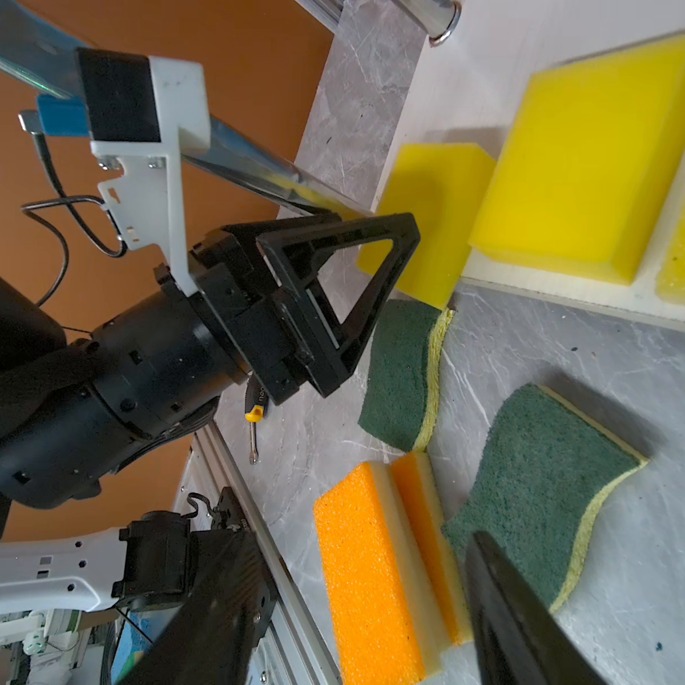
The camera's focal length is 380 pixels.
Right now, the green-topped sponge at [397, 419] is 21.3cm from the gripper tips.
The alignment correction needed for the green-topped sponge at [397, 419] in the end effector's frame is 2.7cm to the right and 10.8cm down.
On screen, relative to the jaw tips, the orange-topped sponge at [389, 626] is lower.
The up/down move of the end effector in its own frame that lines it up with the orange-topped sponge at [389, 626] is 15.6cm down.
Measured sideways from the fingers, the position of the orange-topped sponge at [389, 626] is 1.5cm to the right.
